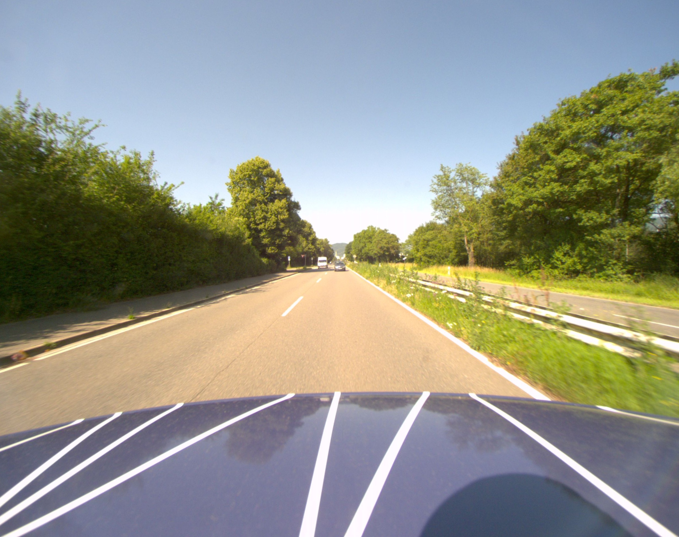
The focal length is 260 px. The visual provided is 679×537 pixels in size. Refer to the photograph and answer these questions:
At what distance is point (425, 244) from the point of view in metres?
44.2

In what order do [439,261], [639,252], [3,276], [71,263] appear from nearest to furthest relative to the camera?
[3,276] < [71,263] < [639,252] < [439,261]

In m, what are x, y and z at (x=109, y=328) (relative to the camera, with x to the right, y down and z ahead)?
(-6.06, 1.57, 6.88)

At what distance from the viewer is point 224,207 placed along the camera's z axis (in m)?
32.5

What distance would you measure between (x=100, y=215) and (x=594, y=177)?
82.7ft

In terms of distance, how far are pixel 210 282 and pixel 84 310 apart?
8645mm

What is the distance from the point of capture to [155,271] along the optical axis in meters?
12.3

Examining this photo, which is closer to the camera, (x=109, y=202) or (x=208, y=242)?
(x=109, y=202)

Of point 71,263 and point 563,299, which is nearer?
point 71,263

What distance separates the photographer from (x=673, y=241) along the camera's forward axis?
20.8m

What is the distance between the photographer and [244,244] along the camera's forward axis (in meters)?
22.8

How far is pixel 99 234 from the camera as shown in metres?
9.19

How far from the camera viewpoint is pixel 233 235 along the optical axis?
20.1 metres

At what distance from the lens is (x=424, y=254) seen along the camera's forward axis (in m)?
43.6

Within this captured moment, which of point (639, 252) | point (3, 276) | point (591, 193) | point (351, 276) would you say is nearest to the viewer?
point (3, 276)

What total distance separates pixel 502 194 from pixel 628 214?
7529mm

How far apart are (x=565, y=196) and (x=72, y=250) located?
27599 millimetres

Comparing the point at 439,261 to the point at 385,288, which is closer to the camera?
the point at 385,288

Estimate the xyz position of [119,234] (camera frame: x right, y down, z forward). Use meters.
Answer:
(-8.33, -1.30, 9.81)

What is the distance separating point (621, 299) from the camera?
11637 millimetres

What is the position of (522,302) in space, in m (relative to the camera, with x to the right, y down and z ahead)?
(7.16, 1.33, 10.38)

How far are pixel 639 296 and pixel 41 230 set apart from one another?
2330 centimetres

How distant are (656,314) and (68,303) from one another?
18.8 m
